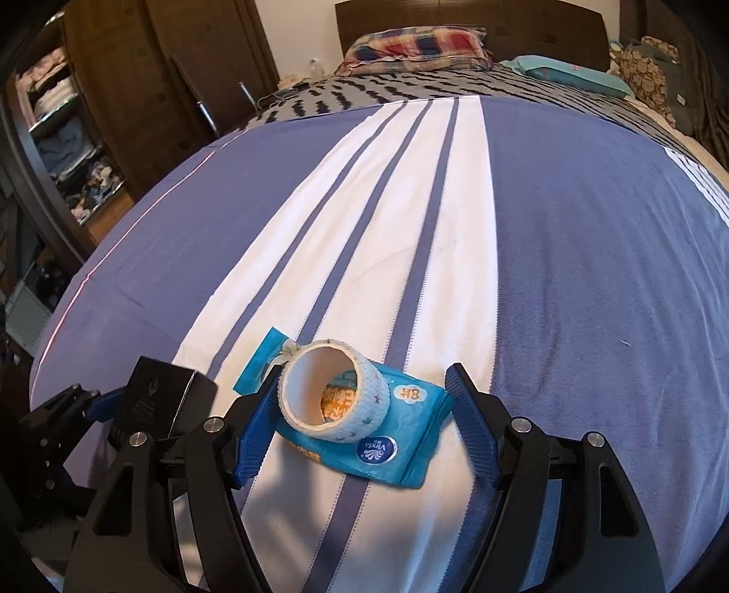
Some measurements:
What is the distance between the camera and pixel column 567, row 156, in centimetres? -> I'd say 22.6 centimetres.
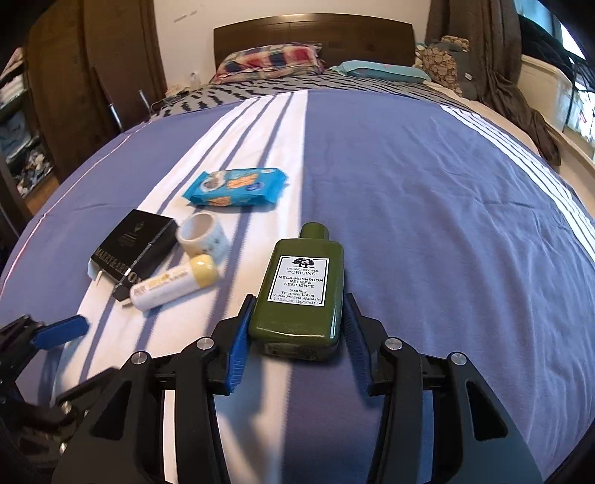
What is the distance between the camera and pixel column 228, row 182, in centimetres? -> I'd say 20.8 centimetres.
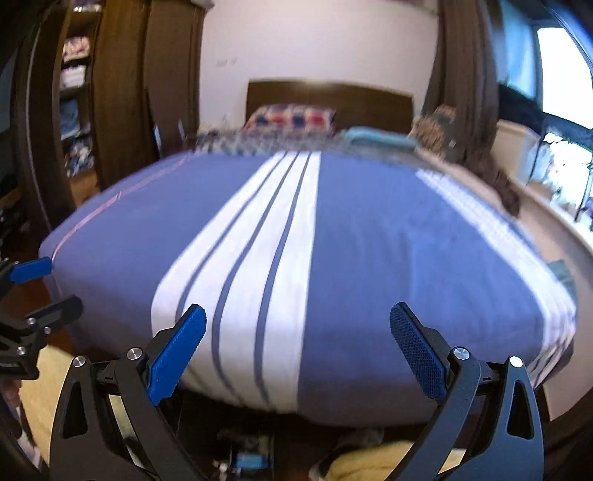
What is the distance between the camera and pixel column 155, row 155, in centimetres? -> I'd say 142.8 centimetres.
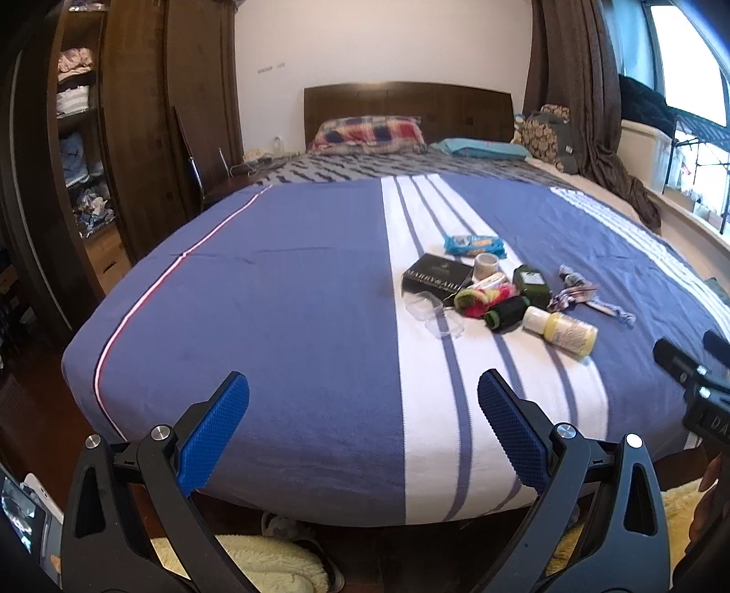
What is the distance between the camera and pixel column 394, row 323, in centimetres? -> I'd say 29.7 centimetres.
